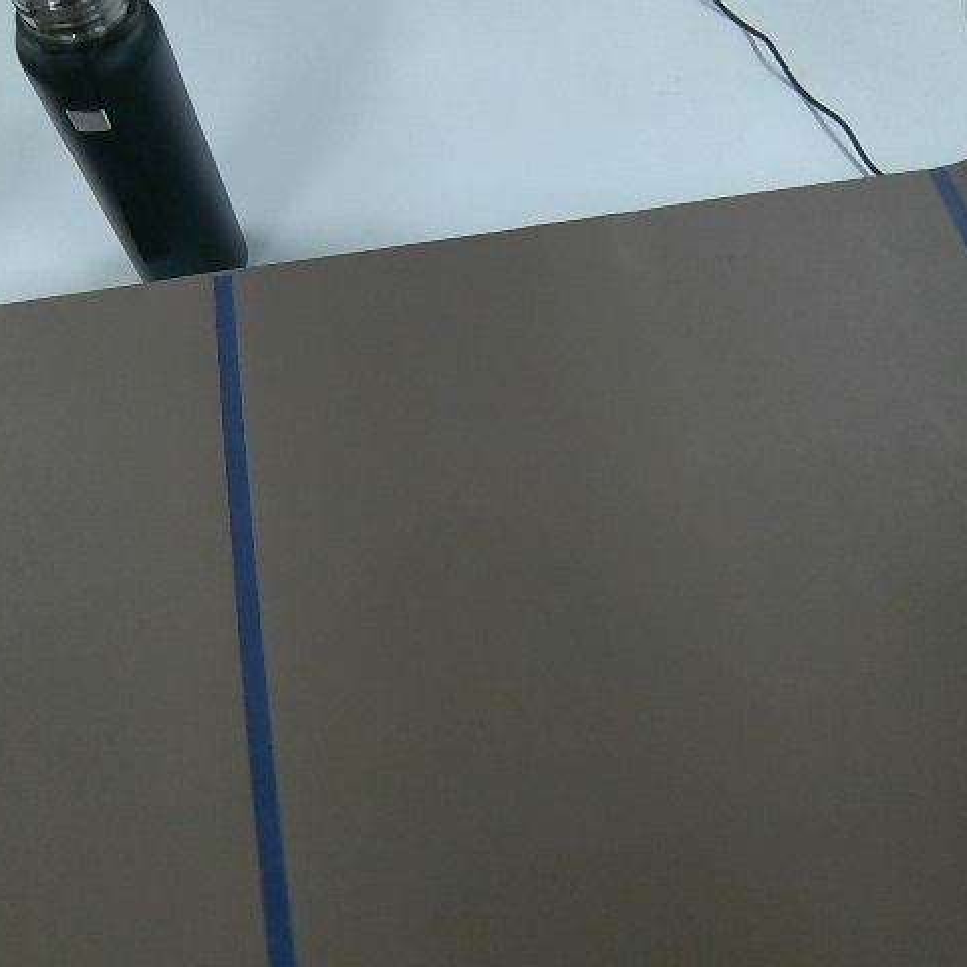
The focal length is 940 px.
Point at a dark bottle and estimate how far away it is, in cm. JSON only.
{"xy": [129, 131], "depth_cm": 48.6}
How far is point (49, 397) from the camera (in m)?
0.47
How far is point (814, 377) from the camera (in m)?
0.47
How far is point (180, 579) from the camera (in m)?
0.43
